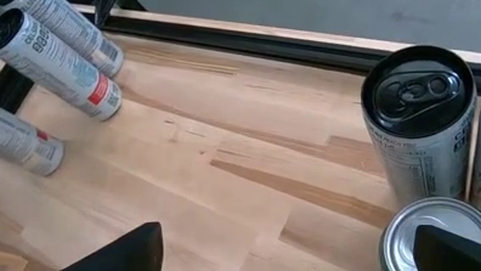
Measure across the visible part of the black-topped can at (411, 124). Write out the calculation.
True size ≈ 4.9 cm
Opposite edges: (370, 131), (473, 116)
Apparent size = √((473 − 370)² + (131 − 116)²) = 104 px
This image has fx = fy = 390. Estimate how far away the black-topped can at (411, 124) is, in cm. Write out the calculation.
Distance = focal length × true size ÷ apparent size = 390 × 4.9 ÷ 104 = 18.4 cm
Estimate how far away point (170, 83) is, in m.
0.509
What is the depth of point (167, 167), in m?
0.457
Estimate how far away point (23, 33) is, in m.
0.404
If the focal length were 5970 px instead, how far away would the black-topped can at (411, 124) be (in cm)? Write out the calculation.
Distance = focal length × true size ÷ apparent size = 5970 × 4.9 ÷ 104 = 281.3 cm
